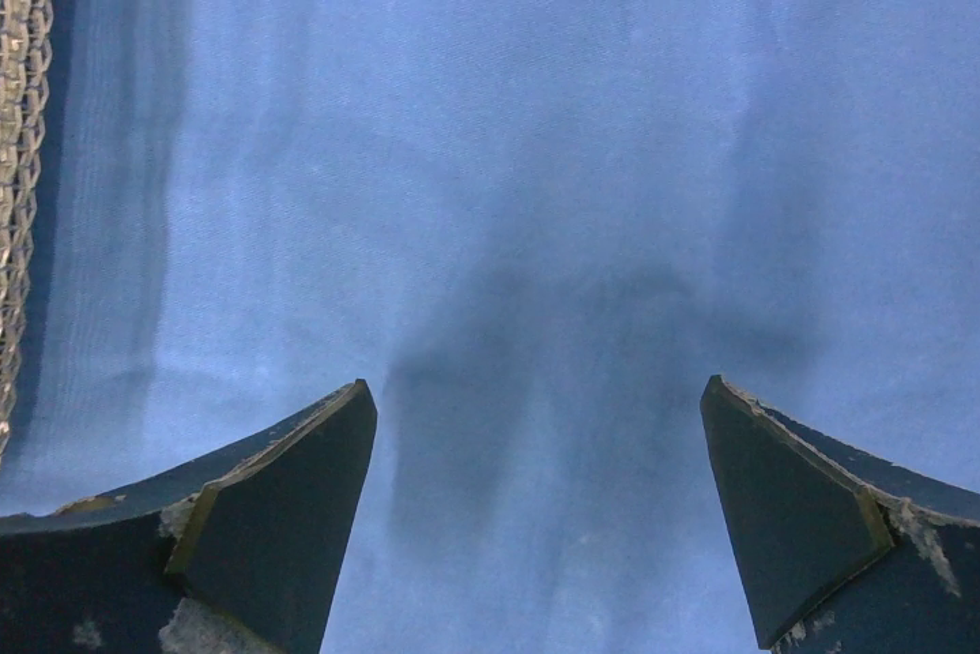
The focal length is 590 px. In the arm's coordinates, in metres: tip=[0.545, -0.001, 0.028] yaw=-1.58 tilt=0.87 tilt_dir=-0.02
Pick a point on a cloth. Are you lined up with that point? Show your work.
Cloth: at (527, 210)
Where the gripper would land if lowered vertically: (536, 389)
Gap right in the picture ≈ -0.002 m
Gap up in the picture ≈ 0.048 m
Picture right, in the arm's axes = (cos(yaw), sin(yaw)) = (cos(-1.58), sin(-1.58)) = (-0.009, -1.000)
Picture up, in the arm's axes = (-sin(yaw), cos(yaw)) = (1.000, -0.009)
Move = gap right × picture right + gap up × picture up = -0.002 × (-0.009, -1.000) + 0.048 × (1.000, -0.009) = (0.048, 0.002) m
Goal = tip + move = (0.545, -0.001) + (0.048, 0.002) = (0.593, 0.001) m
Distance to move = √(0.048² + 0.002²) = 0.048 m
Lined up (within 0.02 m)? 0.048 ≥ 0.02, so no
